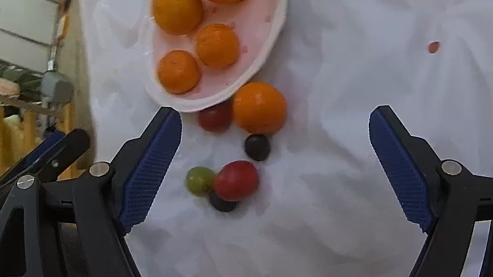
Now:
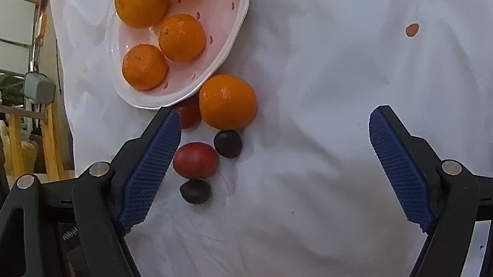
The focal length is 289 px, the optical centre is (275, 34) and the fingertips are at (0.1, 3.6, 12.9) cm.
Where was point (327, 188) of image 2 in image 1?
[349, 188]
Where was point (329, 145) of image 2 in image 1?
[353, 148]
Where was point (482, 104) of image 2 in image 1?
out of view
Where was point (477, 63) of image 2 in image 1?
[492, 78]
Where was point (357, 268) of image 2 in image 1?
[371, 266]
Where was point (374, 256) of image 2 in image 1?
[389, 254]
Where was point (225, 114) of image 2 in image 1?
[257, 118]
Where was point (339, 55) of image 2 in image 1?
[366, 67]
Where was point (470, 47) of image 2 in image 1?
[486, 63]
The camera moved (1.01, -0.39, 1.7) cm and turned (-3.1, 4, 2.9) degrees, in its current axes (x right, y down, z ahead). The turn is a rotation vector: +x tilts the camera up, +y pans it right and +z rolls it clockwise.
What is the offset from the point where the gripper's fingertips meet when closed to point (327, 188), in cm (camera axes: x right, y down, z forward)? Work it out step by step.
In image 1: (349, 188)
Lens distortion: too large to triangulate
Depth ~ 15.3 cm
Right of the camera ~ 3.1 cm
Down from the camera ~ 9.2 cm
From the fingertips = (right, down, depth) - fingertips = (3.1, 9.2, 15.3) - (0.1, 3.6, 12.9) = (3.0, 5.6, 2.4) cm
Is that point where the fingertips would close? no
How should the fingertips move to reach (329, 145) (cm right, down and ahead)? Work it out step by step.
In image 1: (353, 148)
Lens distortion: too large to triangulate
Depth ~ 16.0 cm
Right of the camera ~ 3.2 cm
Down from the camera ~ 6.6 cm
From the fingertips = (right, down, depth) - fingertips = (3.2, 6.6, 16.0) - (0.1, 3.6, 12.9) = (3.1, 3.0, 3.1) cm
Is that point where the fingertips would close? no
